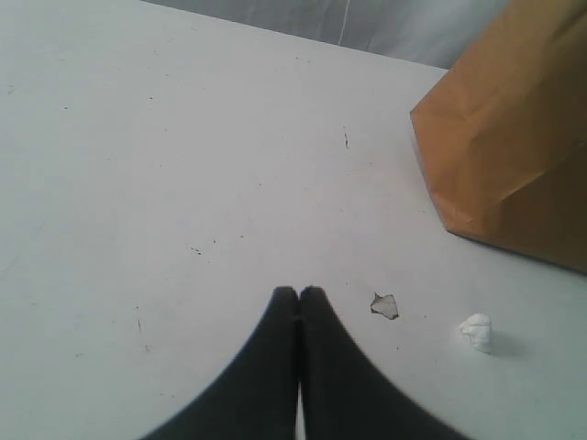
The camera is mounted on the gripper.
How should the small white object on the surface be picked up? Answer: It should be grasped gently from both sides with light pressure, as it may be soft.
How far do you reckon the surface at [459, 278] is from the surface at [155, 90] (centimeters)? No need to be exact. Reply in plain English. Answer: Best guess: 35 centimetres.
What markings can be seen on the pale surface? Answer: The surface bears a few scattered small dark marks and specks.
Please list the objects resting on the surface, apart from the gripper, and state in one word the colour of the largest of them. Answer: Brown.
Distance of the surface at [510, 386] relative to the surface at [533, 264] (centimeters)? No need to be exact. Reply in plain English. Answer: Around 14 centimetres.
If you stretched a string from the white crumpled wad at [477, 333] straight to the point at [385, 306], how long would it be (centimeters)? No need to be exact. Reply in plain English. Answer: It comes to 6 centimetres.
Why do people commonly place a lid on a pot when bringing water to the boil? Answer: A lid retains heat, so the water comes to the boil more quickly.
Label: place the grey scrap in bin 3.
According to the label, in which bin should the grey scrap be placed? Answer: The grey scrap should be placed in bin 3.
